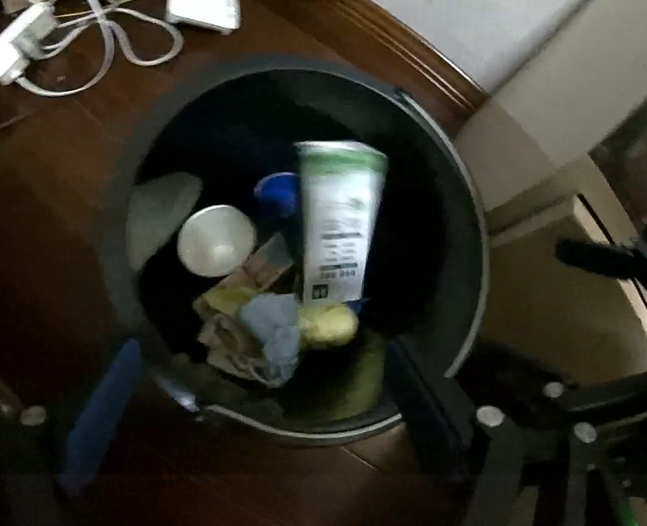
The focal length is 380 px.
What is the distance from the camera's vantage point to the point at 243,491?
373 millimetres

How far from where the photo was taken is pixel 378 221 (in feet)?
1.161

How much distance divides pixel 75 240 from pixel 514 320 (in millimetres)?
506

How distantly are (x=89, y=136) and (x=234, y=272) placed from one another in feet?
0.937

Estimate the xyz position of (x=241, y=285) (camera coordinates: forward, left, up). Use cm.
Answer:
(32.9, 7.3, -2.0)

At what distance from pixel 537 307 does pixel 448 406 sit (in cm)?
30.0

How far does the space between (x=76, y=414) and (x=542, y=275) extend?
1.076 feet

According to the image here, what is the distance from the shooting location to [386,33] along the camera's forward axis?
1.840ft

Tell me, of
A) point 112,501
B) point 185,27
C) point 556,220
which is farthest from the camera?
point 185,27

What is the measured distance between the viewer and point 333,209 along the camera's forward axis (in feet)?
0.906

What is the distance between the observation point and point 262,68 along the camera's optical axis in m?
0.218

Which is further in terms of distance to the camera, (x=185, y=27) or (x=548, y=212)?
(x=185, y=27)

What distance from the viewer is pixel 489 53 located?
1.630 feet

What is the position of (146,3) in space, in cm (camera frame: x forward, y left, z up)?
(46.0, 27.9, 43.9)

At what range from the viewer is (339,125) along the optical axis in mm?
288

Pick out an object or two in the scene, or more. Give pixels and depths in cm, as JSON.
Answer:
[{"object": "black bin", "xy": [458, 171], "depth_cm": 24.7}, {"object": "white-and-green packet", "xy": [339, 223], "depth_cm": 28.1}, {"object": "paper cup", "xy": [217, 241], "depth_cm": 33.9}]

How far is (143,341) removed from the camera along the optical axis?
0.525 feet

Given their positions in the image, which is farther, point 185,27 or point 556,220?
point 185,27
